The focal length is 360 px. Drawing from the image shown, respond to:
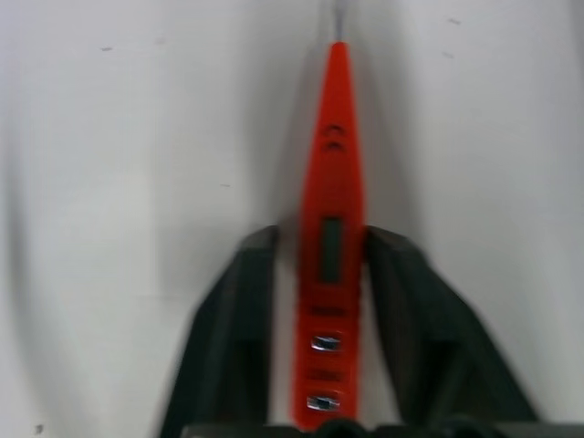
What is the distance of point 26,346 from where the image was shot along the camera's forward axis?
10.1 cm

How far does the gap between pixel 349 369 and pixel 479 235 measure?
0.05 metres

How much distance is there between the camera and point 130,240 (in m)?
0.10

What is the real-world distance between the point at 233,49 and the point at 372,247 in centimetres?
6.7

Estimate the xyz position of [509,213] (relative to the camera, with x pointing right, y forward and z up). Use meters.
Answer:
(0.060, 0.098, 0.002)

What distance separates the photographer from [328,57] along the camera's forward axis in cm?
9.6

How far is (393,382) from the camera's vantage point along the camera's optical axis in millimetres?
85

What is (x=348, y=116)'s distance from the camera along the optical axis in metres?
0.10

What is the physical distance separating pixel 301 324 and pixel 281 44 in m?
0.08

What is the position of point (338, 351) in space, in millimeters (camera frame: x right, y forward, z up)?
(12, 94, -34)

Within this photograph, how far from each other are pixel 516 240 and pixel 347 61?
6.7 centimetres

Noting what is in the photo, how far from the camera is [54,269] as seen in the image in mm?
103

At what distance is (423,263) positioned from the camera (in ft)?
0.28

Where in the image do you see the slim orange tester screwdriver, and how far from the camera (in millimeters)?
(330,228), 97 millimeters

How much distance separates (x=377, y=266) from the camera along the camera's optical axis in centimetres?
9.6
